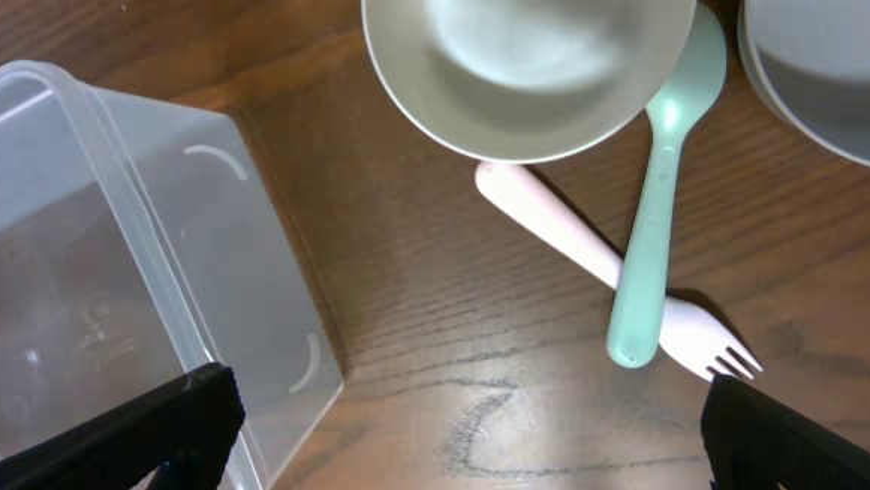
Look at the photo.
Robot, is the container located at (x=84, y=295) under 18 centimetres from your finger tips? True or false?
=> False.
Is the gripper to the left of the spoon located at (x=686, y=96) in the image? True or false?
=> True.
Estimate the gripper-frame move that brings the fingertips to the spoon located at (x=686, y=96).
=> 9.2 centimetres right, 3.9 centimetres up and 13.6 centimetres forward.
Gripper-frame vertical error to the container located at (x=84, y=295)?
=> 8.5 centimetres down.
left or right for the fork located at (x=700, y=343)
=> Right.
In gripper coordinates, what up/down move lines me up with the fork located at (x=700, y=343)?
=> 6.5 centimetres down.
